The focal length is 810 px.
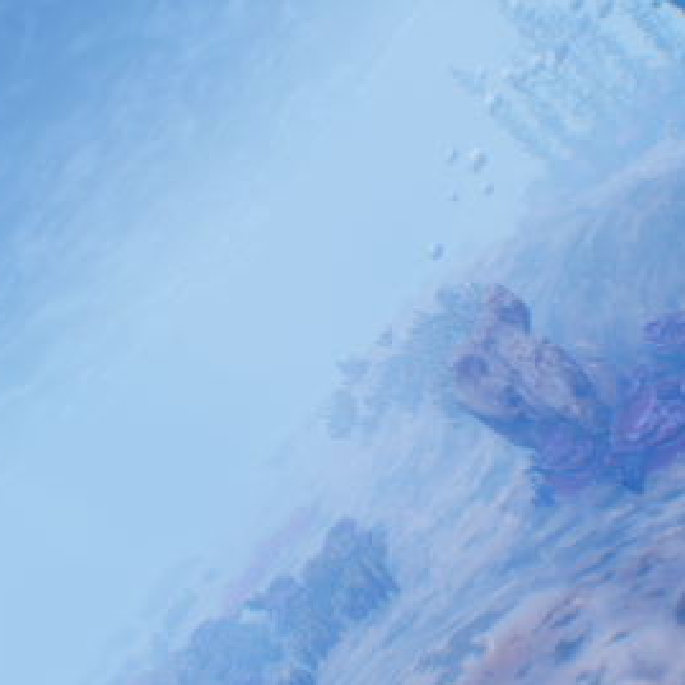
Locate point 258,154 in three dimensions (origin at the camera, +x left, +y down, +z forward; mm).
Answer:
(4671, -10675, 46482)

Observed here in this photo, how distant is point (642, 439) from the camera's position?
34.1ft

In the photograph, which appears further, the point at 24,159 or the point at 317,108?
the point at 317,108

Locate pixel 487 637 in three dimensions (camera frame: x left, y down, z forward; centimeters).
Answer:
(-137, 275, 753)

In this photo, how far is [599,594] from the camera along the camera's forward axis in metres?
6.67

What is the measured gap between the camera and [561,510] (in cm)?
1177

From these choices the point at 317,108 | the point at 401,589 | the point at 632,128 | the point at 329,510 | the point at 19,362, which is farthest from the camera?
the point at 317,108

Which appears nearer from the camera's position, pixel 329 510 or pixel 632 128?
pixel 329 510

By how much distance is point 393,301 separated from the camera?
6633 cm

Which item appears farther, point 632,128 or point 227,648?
point 632,128

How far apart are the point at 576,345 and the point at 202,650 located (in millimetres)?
11835

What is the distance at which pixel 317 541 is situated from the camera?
24064 mm

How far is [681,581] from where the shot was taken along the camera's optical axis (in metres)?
6.00

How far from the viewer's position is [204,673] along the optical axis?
1924cm

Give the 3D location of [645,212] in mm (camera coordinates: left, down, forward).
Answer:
(-4919, -2093, 12991)

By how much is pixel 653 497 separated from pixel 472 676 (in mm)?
3667

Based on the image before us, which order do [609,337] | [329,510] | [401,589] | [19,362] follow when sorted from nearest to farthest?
1. [609,337]
2. [401,589]
3. [329,510]
4. [19,362]

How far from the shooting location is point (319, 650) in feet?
51.8

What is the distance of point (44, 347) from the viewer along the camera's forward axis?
38.9m

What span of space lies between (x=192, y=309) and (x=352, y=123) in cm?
2256

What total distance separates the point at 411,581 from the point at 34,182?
606 inches

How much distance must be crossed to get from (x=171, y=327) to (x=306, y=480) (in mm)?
42701

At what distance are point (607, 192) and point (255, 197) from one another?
3996cm
